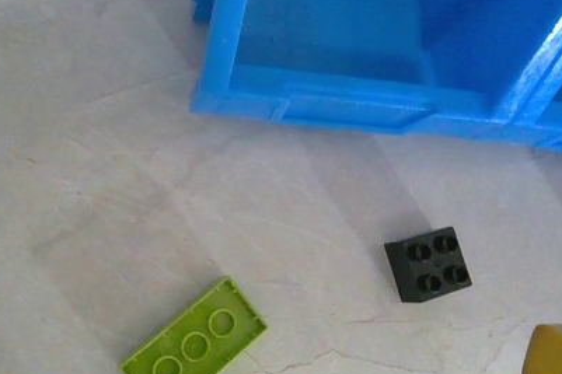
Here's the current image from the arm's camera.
Which way should the wrist camera pan, left or right, to bring the lime brick at (195, 348) to the middle of the image?

left

Is it wrong to say that the lime brick at (195, 348) sits left of the black cube at (426, 268) from the camera's point of view?

no

Turning the image 90 degrees counterclockwise, in which half would the black cube at (426, 268) land, bottom or top?

top

